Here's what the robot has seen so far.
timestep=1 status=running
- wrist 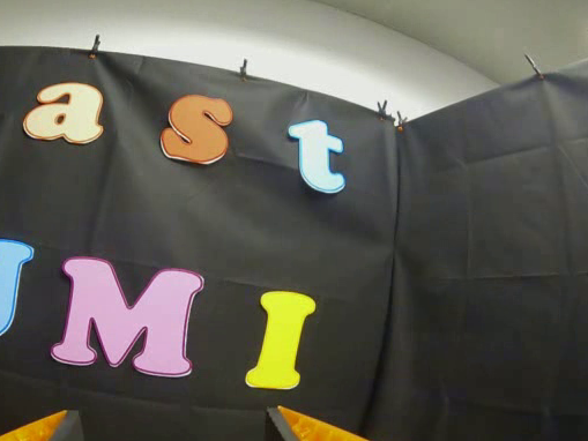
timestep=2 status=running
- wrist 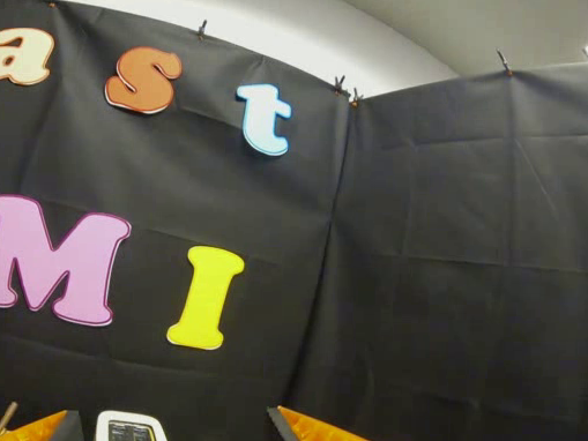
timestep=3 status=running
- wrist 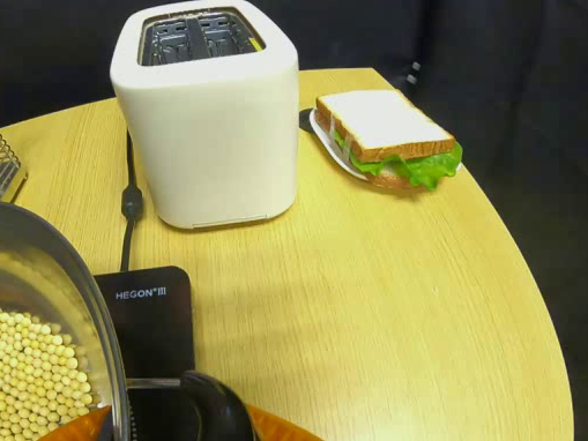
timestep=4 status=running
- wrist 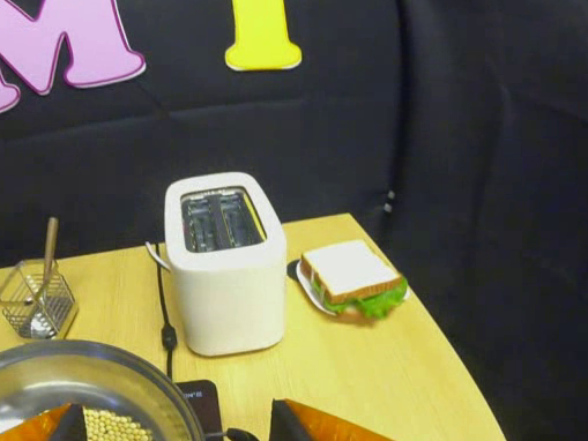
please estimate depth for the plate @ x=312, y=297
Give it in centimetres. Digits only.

51.7

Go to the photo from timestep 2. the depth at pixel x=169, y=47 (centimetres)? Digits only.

110.2

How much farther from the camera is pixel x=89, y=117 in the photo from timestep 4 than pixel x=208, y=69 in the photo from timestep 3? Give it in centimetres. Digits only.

42.3

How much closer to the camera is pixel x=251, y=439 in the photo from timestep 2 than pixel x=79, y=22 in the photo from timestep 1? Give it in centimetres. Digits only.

28.1

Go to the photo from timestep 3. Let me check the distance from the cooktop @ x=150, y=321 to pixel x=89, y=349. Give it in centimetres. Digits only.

5.8

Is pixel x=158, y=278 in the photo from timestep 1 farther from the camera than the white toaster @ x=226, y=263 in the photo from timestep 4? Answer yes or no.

yes

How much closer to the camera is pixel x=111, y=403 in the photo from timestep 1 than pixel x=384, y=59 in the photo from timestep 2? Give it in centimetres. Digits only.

151.4

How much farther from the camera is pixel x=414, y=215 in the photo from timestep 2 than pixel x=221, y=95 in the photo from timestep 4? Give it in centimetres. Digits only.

42.2

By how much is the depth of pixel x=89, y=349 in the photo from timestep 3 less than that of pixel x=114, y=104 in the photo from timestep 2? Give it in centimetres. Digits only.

80.1

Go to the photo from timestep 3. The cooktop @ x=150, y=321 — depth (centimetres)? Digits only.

21.0

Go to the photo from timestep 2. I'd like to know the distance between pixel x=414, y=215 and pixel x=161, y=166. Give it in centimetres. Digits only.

78.1

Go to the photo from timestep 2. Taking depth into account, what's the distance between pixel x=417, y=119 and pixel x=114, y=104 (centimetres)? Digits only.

103.1

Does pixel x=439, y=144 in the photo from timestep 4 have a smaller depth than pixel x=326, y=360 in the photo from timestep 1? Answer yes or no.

yes

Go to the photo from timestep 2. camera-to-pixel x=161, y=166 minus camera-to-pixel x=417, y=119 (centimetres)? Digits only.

-28.5

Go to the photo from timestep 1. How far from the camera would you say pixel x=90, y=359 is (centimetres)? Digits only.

79.2

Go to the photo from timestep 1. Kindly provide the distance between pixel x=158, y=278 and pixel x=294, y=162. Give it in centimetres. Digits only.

61.3

